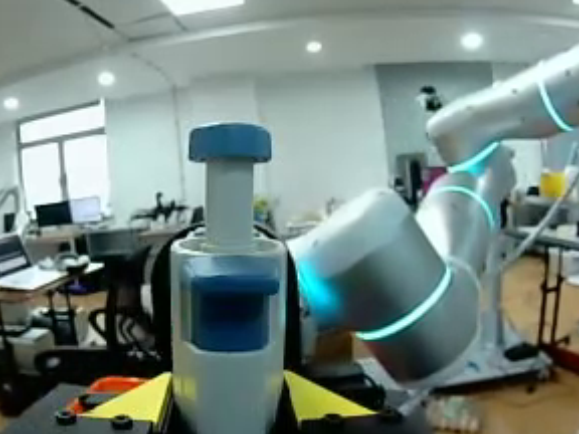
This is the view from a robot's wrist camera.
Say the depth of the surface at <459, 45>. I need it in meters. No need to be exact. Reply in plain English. About 4.5 m from the camera.
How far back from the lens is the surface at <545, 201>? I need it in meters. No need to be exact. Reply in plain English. Approximately 4.3 m.
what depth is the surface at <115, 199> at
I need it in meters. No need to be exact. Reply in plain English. Estimated at 5.4 m.
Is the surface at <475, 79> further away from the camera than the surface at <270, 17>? yes
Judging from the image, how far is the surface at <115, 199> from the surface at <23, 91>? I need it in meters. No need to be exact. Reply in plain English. They're about 1.9 m apart.
